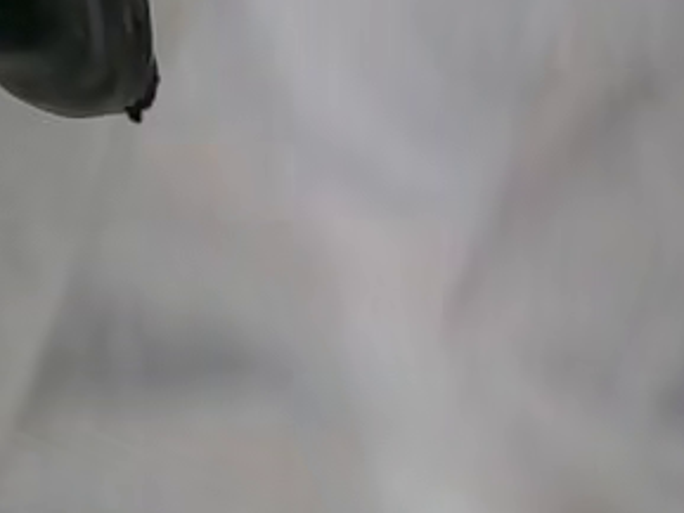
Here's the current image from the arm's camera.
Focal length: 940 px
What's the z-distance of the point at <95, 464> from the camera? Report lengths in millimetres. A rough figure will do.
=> 837 millimeters
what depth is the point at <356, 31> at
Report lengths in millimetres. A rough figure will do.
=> 657 millimeters
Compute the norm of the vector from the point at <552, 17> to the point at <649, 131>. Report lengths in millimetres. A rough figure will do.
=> 106 millimeters
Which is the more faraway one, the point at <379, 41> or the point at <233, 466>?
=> the point at <233, 466>
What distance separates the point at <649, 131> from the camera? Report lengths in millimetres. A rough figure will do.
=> 639 millimeters
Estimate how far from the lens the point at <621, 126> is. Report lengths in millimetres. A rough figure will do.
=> 641 millimeters
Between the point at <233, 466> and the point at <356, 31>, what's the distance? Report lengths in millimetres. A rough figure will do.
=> 378 millimeters
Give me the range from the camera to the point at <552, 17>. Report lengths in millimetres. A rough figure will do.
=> 615 millimeters
